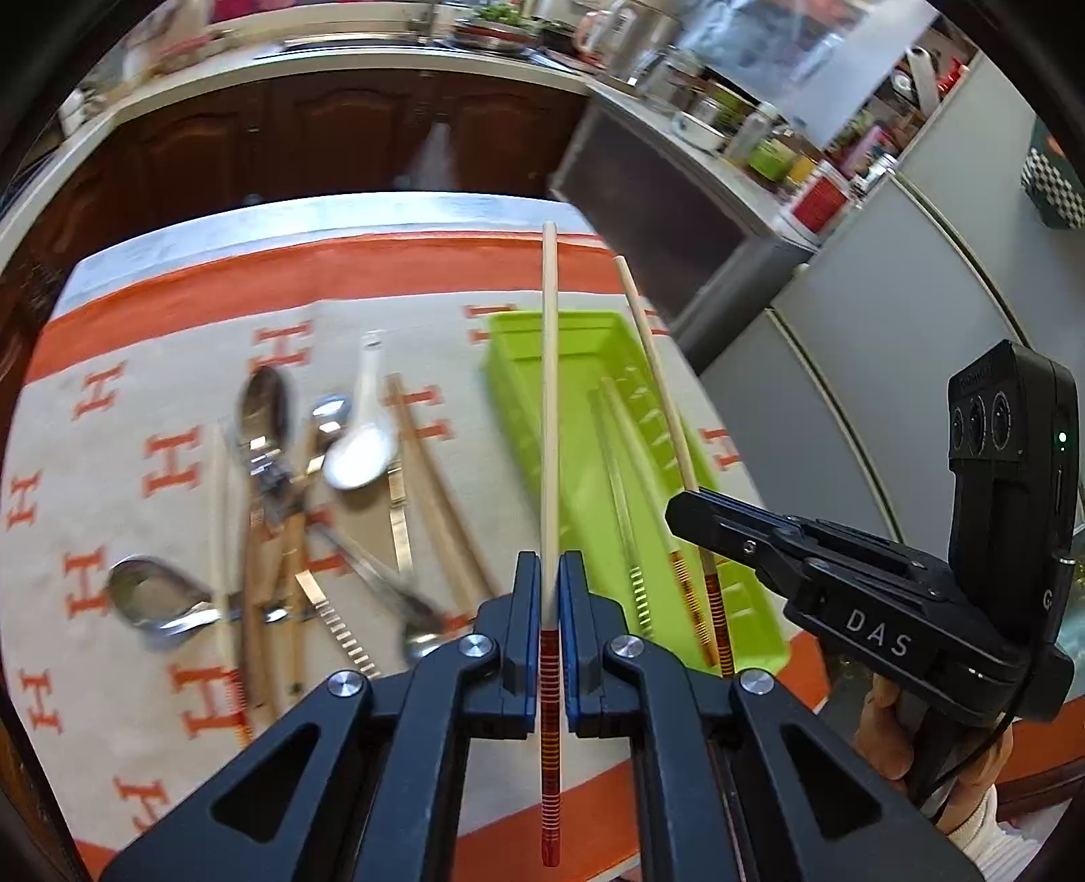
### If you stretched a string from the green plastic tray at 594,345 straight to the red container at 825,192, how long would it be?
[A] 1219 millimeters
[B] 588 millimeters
B

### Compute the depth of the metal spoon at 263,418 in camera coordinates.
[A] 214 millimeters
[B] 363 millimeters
A

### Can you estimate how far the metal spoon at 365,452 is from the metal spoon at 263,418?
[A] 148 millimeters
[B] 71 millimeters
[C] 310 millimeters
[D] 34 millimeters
B

